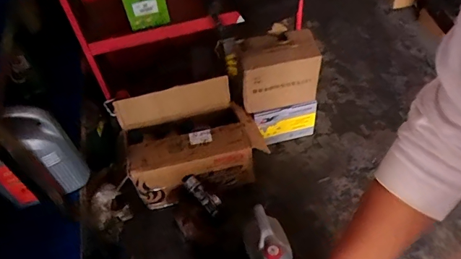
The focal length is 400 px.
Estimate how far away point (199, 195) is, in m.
1.391
